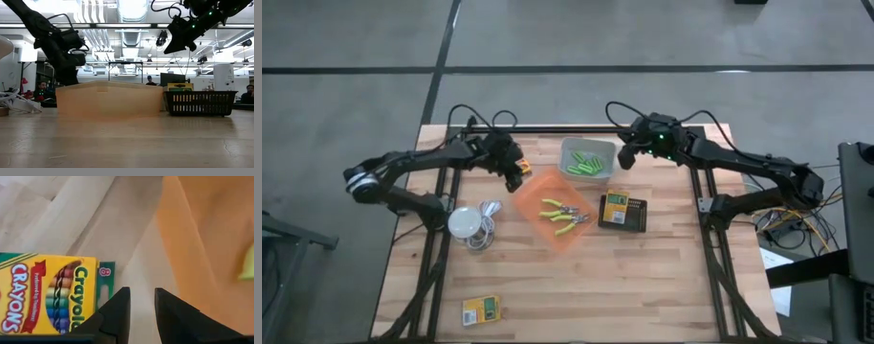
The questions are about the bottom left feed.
relative position of the yellow-and-green crayon box located at (x=27, y=295) wrt fingertips in gripper coords
Give it in centimeters. Answer in JSON. Positive means right and down and forward. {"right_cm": -8.4, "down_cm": 1.9, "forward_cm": 3.1}
